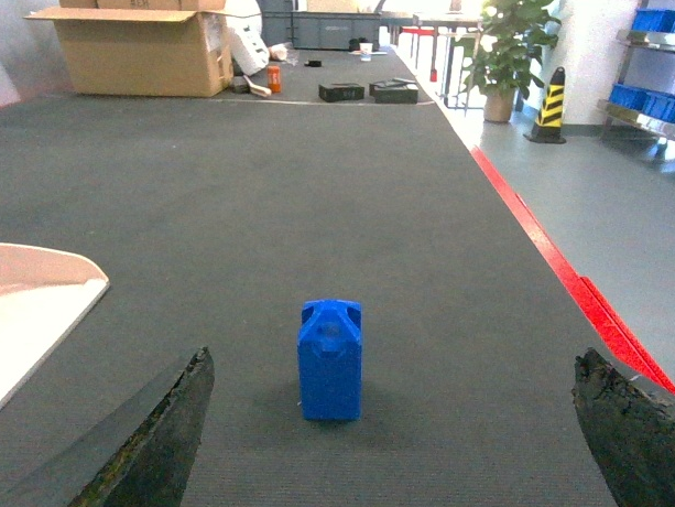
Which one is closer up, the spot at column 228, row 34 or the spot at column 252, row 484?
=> spot at column 252, row 484
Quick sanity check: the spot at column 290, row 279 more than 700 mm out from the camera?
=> no
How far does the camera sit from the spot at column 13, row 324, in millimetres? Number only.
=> 436
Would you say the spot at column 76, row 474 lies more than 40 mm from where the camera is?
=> yes
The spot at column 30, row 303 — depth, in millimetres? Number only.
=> 464
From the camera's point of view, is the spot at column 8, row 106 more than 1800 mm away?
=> no
